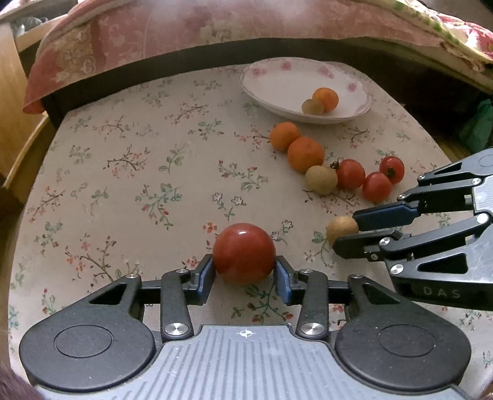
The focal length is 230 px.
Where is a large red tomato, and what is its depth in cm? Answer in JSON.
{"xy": [244, 252], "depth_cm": 12.8}
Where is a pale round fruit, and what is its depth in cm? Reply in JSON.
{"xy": [321, 180], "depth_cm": 19.3}
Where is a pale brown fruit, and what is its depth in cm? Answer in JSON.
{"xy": [312, 107], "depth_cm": 24.8}
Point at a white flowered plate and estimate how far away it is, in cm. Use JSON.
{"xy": [262, 73], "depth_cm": 30.8}
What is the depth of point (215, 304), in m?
0.15
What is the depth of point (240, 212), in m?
0.20
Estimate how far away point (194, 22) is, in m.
0.28
